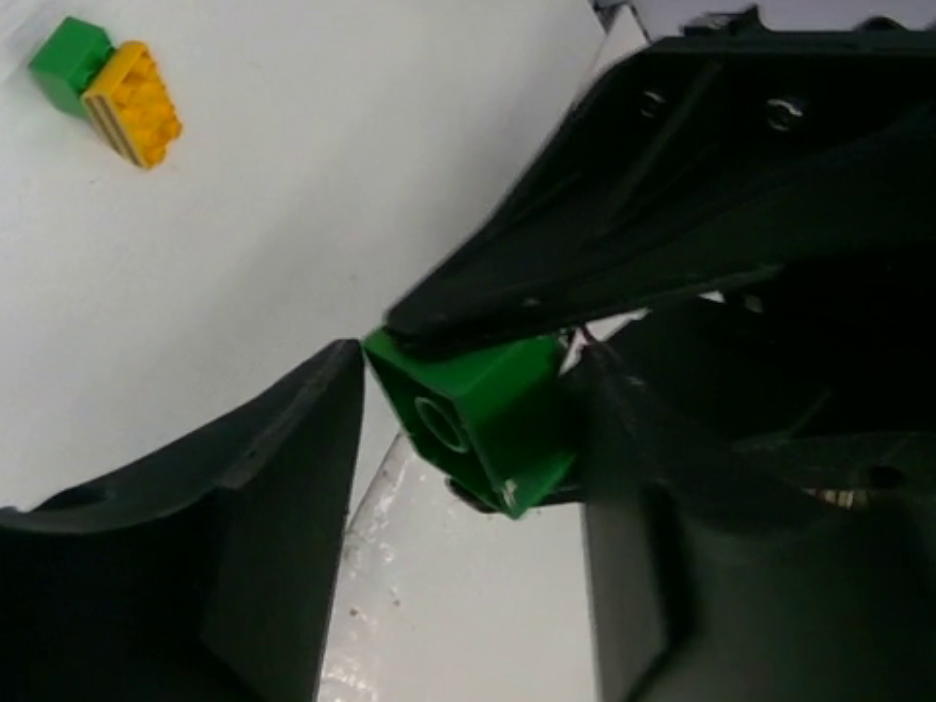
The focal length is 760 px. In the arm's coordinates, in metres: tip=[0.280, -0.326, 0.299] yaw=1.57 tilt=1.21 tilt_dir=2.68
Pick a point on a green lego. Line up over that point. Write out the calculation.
Green lego: at (495, 414)
Where the gripper would land: (462, 356)
Gap right in the image ≈ -0.013 m (measured parallel to the ground, though from here the point appears right of the landing spot)
Gap up in the image ≈ -0.010 m
Image right, in the arm's axes = (cos(yaw), sin(yaw)) = (cos(1.57), sin(1.57)) = (0.001, 1.000)
Image up, in the arm's axes = (-sin(yaw), cos(yaw)) = (-1.000, 0.001)
Move = gap right × image right + gap up × image up = -0.013 × (0.001, 1.000) + (-0.010) × (-1.000, 0.001) = (0.010, -0.013) m
New position = tip + move = (0.280, -0.326) + (0.010, -0.013) = (0.290, -0.339) m
Length of the move = √(0.010² + (-0.013)²) = 0.016 m
Lined up before moving (within 0.02 m)? 0.016 < 0.02, so yes
